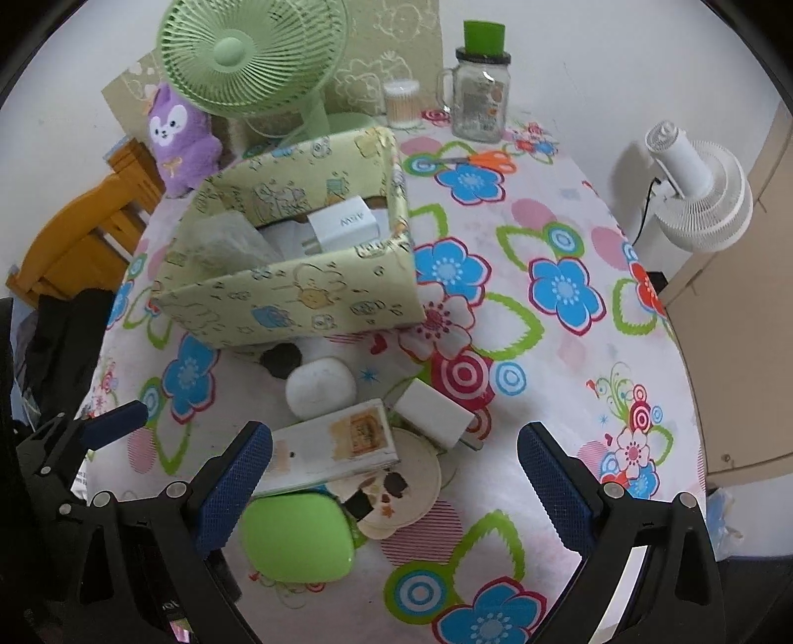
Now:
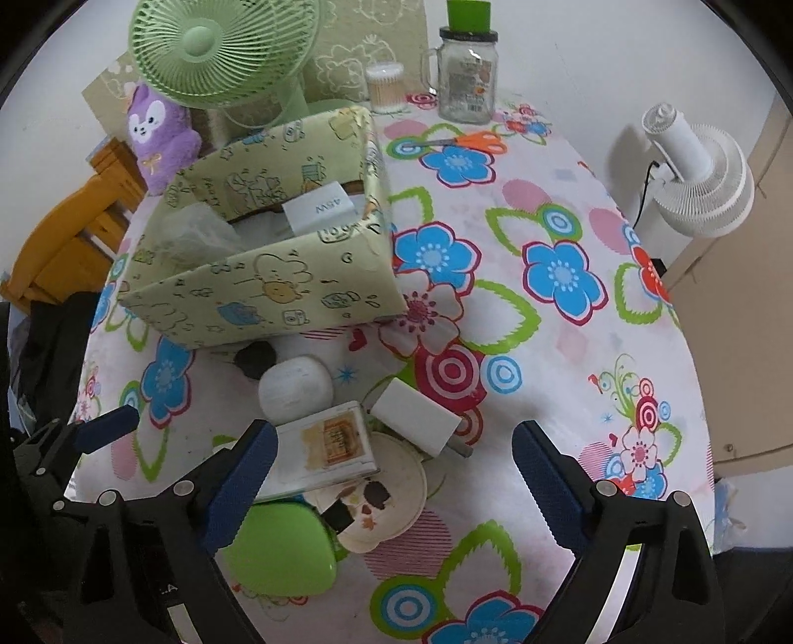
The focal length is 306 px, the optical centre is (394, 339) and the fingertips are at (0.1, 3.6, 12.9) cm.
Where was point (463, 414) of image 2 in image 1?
[474, 413]
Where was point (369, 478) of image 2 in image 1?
[388, 469]
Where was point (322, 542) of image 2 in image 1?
[342, 529]
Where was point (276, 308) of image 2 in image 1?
[307, 313]
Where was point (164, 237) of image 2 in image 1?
[195, 241]
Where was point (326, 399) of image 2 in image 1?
[350, 397]
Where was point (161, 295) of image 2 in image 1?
[198, 296]
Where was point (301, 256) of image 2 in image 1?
[338, 268]
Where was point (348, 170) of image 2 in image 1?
[370, 186]
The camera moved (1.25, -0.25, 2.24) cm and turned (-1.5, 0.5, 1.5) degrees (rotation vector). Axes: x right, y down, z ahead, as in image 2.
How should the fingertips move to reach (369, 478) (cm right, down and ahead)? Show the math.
Same point in image 1: (388, 469)
Lens distortion: too large to triangulate
Estimated depth: about 17.7 cm
Right of the camera: about -1.5 cm
Down from the camera: about 8.8 cm
From the fingertips = (right, down, depth) - fingertips = (-1.5, 8.8, 17.7) - (0.1, 3.6, 12.9) = (-1.6, 5.2, 4.8) cm
If I closed now, would that point be between the fingertips? no
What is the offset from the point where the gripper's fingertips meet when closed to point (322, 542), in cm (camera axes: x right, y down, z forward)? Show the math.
Same point in image 1: (342, 529)
Lens distortion: too large to triangulate
Estimated depth: about 16.3 cm
Right of the camera: about -4.6 cm
Down from the camera: about 13.2 cm
From the fingertips = (right, down, depth) - fingertips = (-4.6, 13.2, 16.3) - (0.1, 3.6, 12.9) = (-4.7, 9.6, 3.4) cm
If I closed now, would that point be between the fingertips? no
